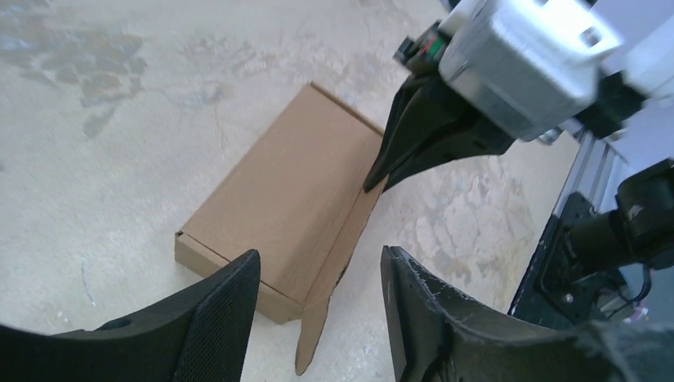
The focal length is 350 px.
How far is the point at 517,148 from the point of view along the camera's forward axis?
19.69 inches

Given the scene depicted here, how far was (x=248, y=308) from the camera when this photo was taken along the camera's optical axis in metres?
0.124

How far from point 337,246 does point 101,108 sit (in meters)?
0.217

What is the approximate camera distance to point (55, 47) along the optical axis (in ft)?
0.944

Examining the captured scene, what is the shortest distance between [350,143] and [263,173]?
83mm

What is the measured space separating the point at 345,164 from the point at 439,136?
0.108m

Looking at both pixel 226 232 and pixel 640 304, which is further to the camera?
pixel 640 304

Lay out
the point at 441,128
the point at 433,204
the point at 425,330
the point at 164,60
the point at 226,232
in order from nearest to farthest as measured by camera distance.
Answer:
the point at 425,330
the point at 441,128
the point at 226,232
the point at 164,60
the point at 433,204

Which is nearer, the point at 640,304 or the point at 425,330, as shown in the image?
the point at 425,330

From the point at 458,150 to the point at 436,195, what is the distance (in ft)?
0.668

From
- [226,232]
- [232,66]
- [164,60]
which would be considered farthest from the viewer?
[232,66]

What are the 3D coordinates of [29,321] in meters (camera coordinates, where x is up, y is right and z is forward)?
(-0.076, -0.180, 0.207)

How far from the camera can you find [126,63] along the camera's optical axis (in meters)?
0.308

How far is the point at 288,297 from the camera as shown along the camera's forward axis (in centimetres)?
22.2

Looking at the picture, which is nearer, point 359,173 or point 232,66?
point 359,173

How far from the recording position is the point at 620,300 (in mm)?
406

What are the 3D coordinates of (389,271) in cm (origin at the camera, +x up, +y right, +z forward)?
(-3.0, 2.0, 13.2)

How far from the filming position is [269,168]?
0.258 meters

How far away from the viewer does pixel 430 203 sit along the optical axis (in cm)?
38.1

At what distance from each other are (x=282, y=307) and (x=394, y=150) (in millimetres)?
125

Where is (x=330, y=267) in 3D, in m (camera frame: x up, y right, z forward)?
(-0.052, -0.004, 0.239)

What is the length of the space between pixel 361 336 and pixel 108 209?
0.212 meters

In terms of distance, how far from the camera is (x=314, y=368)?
0.257 m
